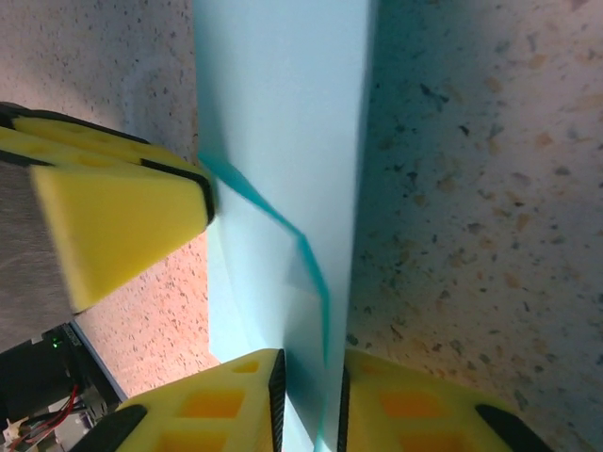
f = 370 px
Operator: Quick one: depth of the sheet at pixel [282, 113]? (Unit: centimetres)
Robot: 9.3
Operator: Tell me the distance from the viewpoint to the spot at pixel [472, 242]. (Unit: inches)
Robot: 2.9
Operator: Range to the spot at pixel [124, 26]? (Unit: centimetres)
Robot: 15.0
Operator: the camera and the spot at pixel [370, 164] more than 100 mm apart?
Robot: no
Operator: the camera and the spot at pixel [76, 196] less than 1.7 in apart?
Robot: no
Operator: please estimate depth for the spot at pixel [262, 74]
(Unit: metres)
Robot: 0.096
